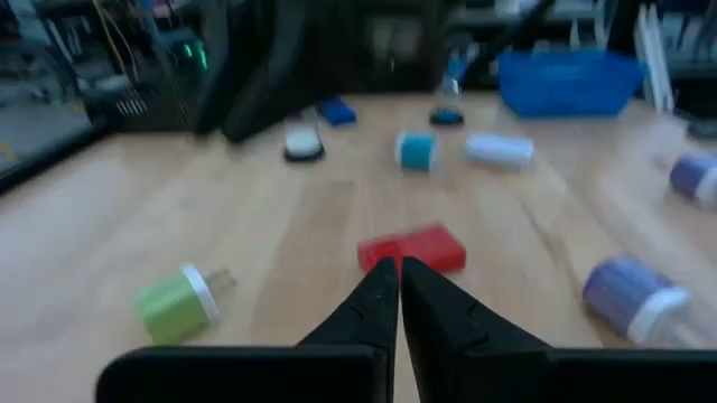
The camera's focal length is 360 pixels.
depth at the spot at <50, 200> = 34 centimeters
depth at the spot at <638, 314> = 17 centimeters
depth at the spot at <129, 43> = 367 centimeters
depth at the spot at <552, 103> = 44 centimeters
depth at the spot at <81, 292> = 23 centimeters
